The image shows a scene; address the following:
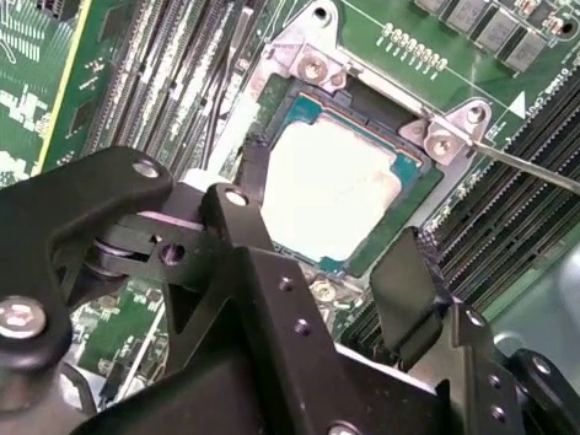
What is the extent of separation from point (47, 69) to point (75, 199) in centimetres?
9.3

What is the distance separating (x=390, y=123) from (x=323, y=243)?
47 mm

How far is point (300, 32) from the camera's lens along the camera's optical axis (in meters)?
0.143

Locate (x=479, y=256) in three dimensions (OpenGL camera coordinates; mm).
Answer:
(69, -14, -177)

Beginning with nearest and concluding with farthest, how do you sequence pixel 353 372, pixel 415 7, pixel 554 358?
pixel 353 372 < pixel 415 7 < pixel 554 358

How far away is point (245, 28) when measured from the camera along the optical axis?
0.144m

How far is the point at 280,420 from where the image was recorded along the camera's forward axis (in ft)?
0.207

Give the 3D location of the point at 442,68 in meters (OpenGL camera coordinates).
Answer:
(0.045, 0.044, -0.146)

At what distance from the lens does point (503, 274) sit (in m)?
0.181

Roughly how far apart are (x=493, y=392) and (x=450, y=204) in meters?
0.093

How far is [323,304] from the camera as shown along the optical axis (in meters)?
0.193

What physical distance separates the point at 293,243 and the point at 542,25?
0.101m

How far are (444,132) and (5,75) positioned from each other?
14.1 cm

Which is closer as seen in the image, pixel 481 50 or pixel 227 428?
pixel 227 428

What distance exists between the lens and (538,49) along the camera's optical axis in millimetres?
136

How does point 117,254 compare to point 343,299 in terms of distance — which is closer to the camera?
point 117,254

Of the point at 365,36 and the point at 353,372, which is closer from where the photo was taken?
the point at 353,372

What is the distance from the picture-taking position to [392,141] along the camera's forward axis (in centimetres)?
15.6

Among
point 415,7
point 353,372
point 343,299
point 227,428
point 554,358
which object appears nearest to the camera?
point 227,428

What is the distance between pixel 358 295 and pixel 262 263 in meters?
0.112

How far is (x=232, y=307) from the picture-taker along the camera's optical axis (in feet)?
0.286

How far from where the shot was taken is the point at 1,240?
69 mm

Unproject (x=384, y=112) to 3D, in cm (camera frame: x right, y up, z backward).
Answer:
(2.9, 3.3, -15.4)
